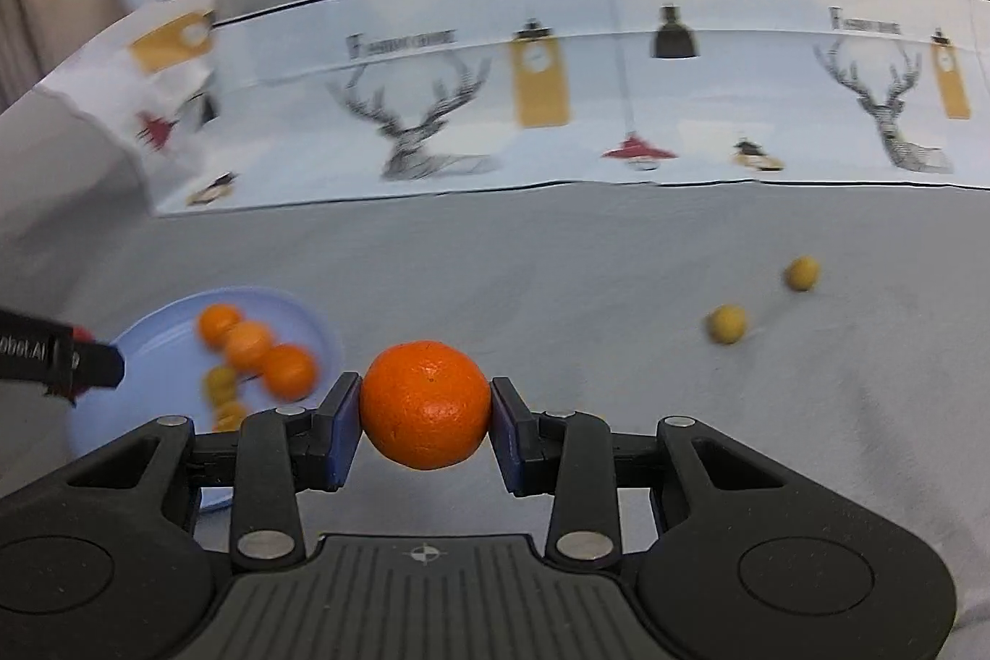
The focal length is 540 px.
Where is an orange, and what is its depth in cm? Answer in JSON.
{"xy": [425, 402], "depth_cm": 12.3}
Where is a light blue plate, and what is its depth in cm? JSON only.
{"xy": [168, 360], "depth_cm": 37.3}
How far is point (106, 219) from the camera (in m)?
0.48
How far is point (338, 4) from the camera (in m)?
0.59
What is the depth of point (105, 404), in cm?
33.2
